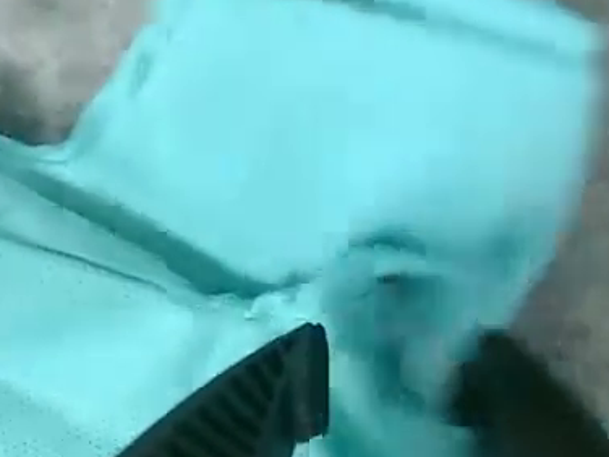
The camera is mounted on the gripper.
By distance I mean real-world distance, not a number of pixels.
The estimated distance from point (282, 7) to point (308, 358) is 5.7 centimeters.
Point (62, 298) and point (417, 49) differ in depth, and the closer of them is point (417, 49).
As the crow flies, point (417, 49) to point (112, 242) is 6.5 centimeters.
The depth at point (282, 7) is 12.0 centimeters.
The camera is separated from point (308, 358) by 12.0 centimeters.
In this image, the depth of point (319, 376) is roughly 12.2 centimeters.
